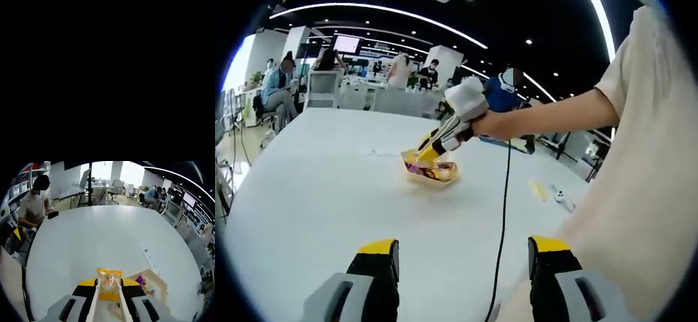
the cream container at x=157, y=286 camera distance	19.0 cm.
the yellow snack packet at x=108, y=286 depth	10.8 cm.
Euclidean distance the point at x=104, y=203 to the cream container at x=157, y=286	246.3 cm.
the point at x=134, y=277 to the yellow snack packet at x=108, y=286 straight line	14.0 cm.
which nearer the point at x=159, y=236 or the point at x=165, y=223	The point at x=159, y=236.
